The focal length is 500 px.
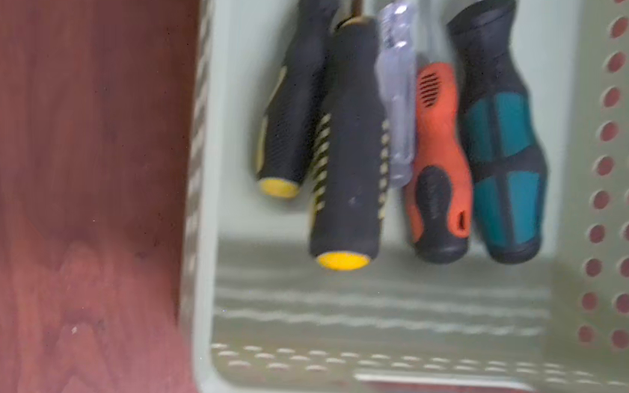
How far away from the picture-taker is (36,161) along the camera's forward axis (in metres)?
0.20

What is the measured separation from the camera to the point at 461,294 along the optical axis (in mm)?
274

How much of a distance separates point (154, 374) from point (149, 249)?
5.3 cm

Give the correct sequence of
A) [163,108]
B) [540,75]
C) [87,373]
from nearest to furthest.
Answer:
1. [87,373]
2. [163,108]
3. [540,75]

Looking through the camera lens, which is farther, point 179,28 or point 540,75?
point 540,75

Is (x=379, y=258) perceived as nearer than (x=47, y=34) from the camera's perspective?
No

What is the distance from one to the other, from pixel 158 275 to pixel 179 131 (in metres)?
0.06

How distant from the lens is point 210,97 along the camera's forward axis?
0.499ft

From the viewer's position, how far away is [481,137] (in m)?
0.26

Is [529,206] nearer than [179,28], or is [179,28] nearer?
[179,28]

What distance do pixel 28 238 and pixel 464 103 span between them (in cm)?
20.7

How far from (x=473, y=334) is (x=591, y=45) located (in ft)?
0.48

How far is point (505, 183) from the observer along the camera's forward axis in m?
0.26

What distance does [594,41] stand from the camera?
31.0 cm

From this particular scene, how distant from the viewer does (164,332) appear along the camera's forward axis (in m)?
0.21

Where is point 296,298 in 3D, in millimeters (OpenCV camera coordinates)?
(-10, 46, 240)

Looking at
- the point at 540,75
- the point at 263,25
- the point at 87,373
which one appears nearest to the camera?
the point at 87,373

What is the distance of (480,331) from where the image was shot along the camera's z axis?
0.905 ft

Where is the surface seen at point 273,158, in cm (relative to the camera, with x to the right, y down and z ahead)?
(-2.0, -1.4, 22.4)

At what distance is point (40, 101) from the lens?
0.669 feet

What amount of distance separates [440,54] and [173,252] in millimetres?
159

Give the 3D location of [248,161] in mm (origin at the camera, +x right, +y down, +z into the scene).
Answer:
(-32, -14, 238)

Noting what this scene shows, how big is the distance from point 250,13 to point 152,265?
11.7 centimetres
